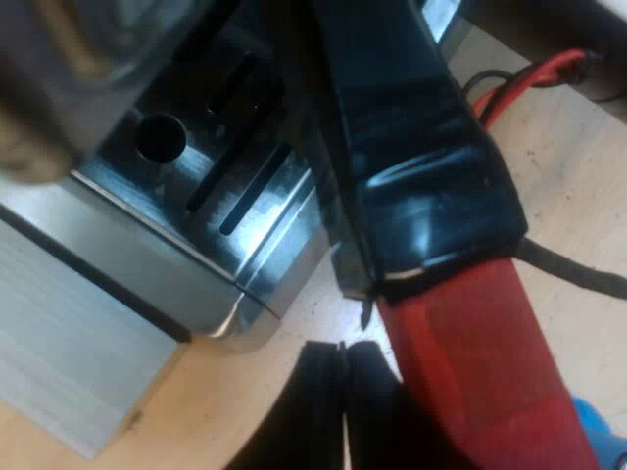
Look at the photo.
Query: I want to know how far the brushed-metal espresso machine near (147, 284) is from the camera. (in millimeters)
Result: About 218 millimeters
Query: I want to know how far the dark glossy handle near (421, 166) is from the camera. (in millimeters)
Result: About 94 millimeters
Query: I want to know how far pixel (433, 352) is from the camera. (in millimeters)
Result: About 88 millimeters
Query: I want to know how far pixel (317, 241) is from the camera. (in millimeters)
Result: About 235 millimeters
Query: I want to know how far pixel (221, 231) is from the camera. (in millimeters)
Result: About 222 millimeters
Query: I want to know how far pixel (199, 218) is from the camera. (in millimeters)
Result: About 222 millimeters
